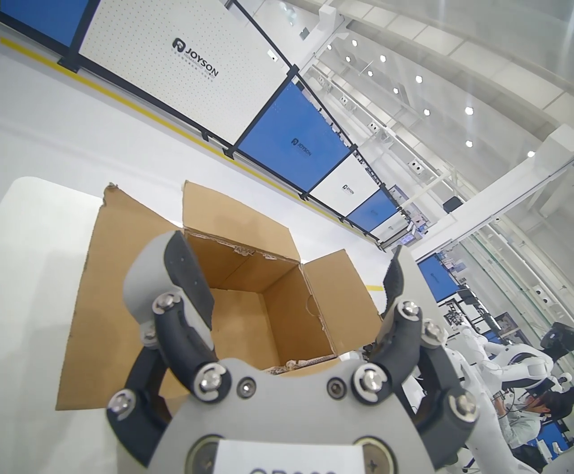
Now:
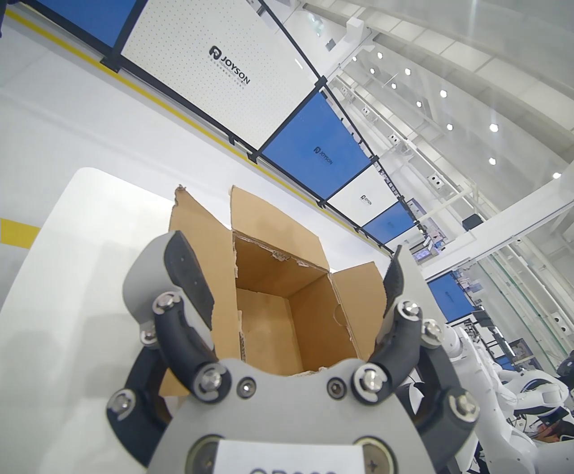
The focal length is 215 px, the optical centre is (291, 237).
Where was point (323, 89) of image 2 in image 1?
[297, 79]
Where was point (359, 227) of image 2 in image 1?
[344, 217]
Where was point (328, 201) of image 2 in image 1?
[310, 193]
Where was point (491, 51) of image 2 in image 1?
[463, 35]
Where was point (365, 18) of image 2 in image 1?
[337, 5]
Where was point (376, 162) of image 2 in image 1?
[355, 151]
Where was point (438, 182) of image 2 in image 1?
[419, 167]
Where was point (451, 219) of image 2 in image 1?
[433, 203]
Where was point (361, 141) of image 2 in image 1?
[340, 131]
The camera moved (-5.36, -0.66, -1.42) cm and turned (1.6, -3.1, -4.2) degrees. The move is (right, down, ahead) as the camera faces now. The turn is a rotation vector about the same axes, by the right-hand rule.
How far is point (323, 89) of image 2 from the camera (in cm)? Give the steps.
Match in image 1: (297, 79)
Lens distortion: small
Corrected for the turn = (297, 79) rotated by (-1.6, 3.1, 4.2) degrees = (320, 89)
Shift in x = 320 - 323 = -3 px, too small to triangulate
Depth by eye ~ 216.8 cm
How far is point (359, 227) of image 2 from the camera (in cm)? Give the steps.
Match in image 1: (344, 217)
Lens distortion: small
Corrected for the turn = (344, 217) rotated by (-1.6, 3.1, 4.2) degrees = (358, 227)
Shift in x = 358 - 359 = -1 px, too small to triangulate
Depth by eye ~ 434.3 cm
